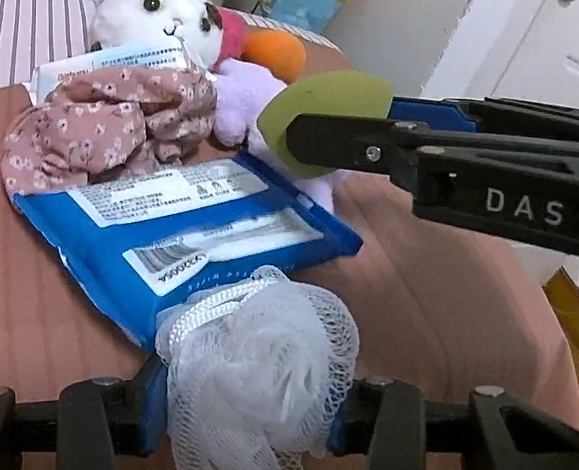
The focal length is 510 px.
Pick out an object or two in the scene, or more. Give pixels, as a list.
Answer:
- white mesh bath puff (259,365)

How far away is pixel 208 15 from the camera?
0.265 meters

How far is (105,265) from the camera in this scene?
0.161 metres

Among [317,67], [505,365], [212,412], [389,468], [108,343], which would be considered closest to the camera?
[389,468]

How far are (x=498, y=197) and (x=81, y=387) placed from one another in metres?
0.104

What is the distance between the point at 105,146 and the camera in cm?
18.9

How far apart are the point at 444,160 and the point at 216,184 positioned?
121 mm

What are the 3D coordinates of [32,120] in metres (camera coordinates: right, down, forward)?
(-0.104, -0.048, 0.186)

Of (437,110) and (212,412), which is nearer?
(212,412)

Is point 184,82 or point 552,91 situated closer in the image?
point 184,82

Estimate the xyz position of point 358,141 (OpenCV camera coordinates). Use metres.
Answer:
(0.022, -0.029, 0.154)

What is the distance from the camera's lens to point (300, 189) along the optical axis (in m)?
0.238

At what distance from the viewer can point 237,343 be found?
117 millimetres

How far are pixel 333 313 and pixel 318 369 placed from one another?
0.020 meters

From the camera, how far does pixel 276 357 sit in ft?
0.375

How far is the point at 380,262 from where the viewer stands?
10.29 inches

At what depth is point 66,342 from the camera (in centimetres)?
16.1

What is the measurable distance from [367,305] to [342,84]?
0.101 m
